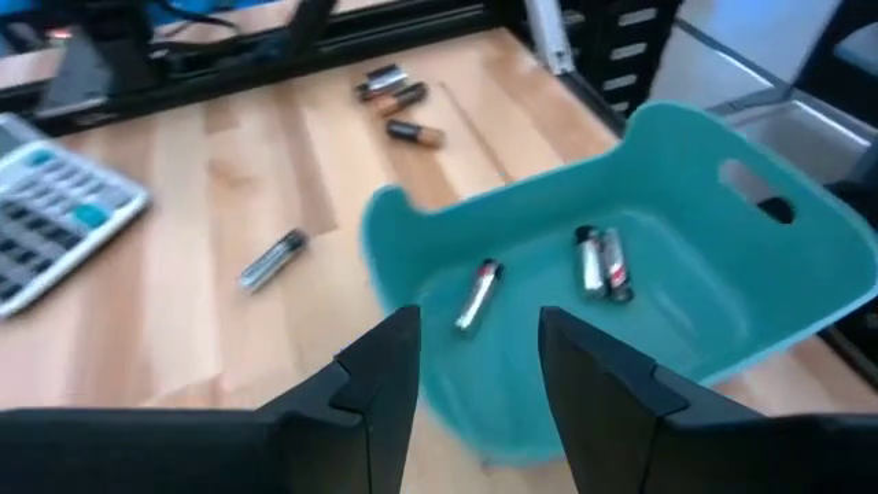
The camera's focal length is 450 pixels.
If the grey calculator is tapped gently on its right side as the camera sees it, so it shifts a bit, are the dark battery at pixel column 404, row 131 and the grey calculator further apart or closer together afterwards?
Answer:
further apart
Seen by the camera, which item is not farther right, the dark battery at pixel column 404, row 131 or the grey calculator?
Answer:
the grey calculator
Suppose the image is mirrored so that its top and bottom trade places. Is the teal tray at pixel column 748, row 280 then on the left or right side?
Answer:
right
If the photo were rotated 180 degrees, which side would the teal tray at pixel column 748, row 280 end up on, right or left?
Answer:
left
